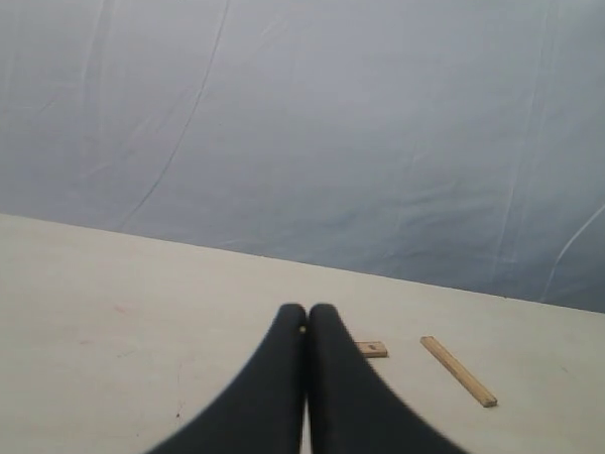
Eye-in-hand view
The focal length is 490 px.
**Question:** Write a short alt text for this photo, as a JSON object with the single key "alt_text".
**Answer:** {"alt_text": "A dark gripper over a pale surface with two small wooden pieces, in front of a grey sheet"}

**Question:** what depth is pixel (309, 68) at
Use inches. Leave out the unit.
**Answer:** 30.4

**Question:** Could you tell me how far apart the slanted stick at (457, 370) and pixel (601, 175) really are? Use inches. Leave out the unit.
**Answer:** 24.5

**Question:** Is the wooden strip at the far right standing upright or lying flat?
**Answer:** Lying flat

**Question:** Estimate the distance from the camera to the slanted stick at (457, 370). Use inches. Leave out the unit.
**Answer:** 22.1

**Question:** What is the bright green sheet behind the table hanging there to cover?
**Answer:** The sheet behind the table is grey, not bright green, and what it covers can't be seen.

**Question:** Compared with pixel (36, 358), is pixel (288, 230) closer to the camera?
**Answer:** no

